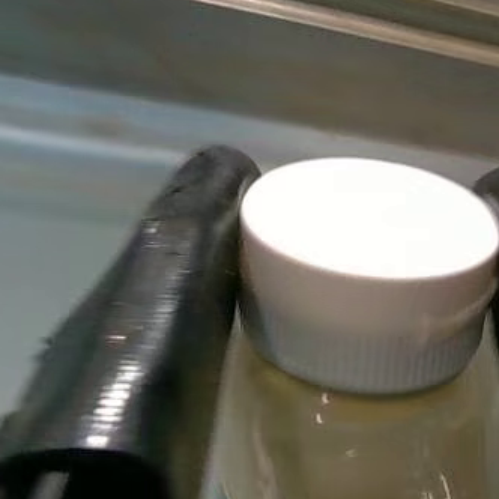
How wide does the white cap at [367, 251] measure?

3.1 centimeters

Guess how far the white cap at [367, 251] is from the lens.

7.3 centimeters

